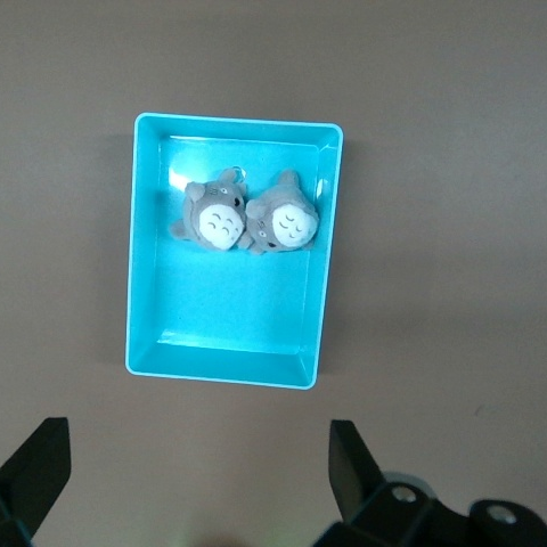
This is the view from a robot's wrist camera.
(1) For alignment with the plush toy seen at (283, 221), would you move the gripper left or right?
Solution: Right, as far as I can tell.
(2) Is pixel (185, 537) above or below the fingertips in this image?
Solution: Pixel (185, 537) appears below the fingertips in the image.
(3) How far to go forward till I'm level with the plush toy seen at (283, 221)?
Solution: 39.4 centimeters or so.
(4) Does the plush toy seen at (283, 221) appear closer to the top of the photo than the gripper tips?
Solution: Yes.
